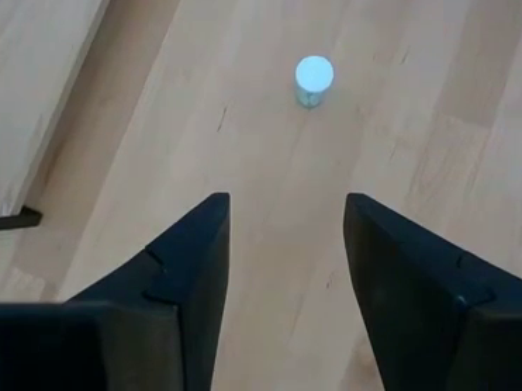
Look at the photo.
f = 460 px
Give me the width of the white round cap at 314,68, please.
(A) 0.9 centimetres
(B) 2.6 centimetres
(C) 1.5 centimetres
(B)
